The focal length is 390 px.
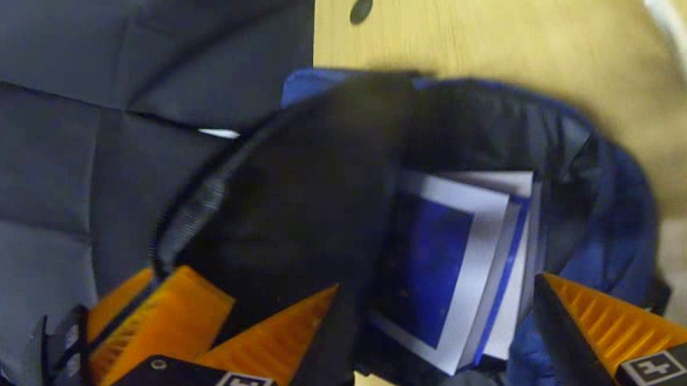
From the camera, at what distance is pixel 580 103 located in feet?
0.858

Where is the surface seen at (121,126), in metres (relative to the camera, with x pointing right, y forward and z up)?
(-0.437, 0.649, 0.130)

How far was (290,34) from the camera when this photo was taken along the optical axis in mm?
654

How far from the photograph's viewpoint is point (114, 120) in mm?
632

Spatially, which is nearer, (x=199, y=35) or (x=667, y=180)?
(x=667, y=180)

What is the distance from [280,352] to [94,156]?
29.74 inches

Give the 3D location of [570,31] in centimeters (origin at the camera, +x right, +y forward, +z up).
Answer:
(19.1, 26.2, 15.6)

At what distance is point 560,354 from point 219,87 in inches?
28.59

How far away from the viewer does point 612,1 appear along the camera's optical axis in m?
0.224

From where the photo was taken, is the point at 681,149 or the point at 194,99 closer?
the point at 681,149

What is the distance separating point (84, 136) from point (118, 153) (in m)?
0.089

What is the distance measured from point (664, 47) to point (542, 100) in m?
0.115

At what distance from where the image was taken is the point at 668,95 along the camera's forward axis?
0.201 meters

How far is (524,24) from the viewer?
0.302 metres

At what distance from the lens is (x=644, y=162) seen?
22.1 cm

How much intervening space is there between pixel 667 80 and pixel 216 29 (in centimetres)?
64.2

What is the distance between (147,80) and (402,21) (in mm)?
461

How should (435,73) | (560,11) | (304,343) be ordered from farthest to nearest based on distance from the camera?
(435,73), (560,11), (304,343)

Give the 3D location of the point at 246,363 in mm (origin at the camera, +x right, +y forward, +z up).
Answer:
(-30, 101, -57)

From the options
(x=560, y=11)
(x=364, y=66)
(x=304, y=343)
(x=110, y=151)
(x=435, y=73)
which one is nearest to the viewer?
(x=304, y=343)

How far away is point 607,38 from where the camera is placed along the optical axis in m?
0.234

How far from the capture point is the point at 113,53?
530 mm

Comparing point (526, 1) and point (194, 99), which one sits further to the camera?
point (194, 99)
